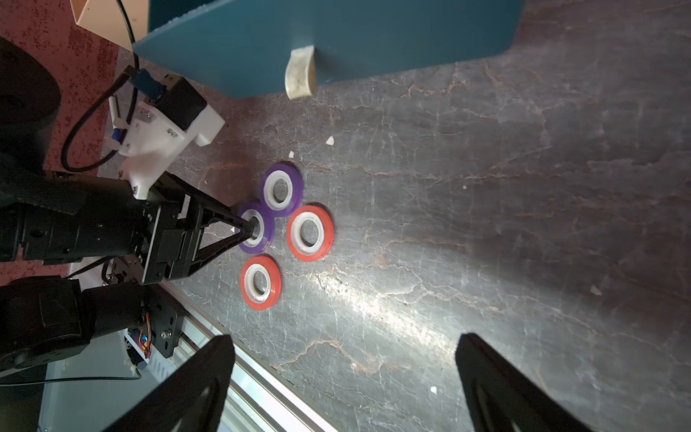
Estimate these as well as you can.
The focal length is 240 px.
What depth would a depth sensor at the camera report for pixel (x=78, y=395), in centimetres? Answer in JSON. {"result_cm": 47.9}
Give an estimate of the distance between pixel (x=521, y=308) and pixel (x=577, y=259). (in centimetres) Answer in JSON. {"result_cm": 4.4}
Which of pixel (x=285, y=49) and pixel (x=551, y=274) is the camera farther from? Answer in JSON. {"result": "pixel (x=551, y=274)"}
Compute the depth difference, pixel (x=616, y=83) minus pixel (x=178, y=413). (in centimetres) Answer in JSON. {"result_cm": 8.2}
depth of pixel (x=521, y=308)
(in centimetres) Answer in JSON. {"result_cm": 16.6}
